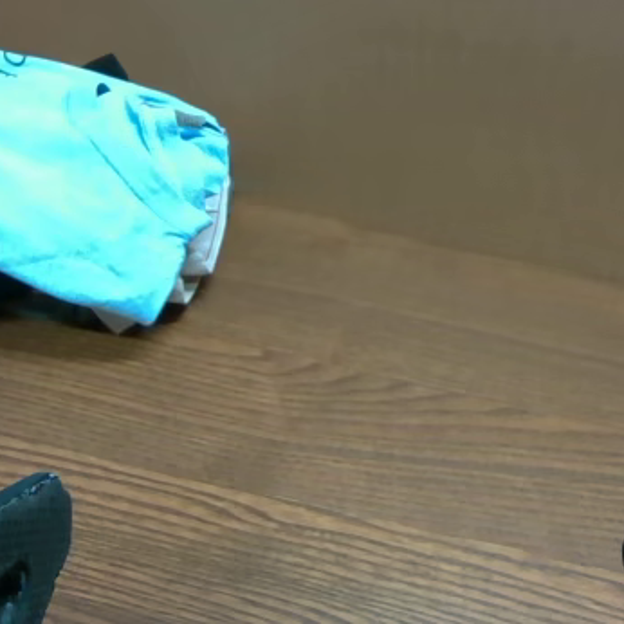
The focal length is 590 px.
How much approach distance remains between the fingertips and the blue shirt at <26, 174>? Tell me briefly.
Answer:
263mm in the pointing direction.
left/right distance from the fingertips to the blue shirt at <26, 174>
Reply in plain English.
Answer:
188mm to the left to line up with the blue shirt at <26, 174>.
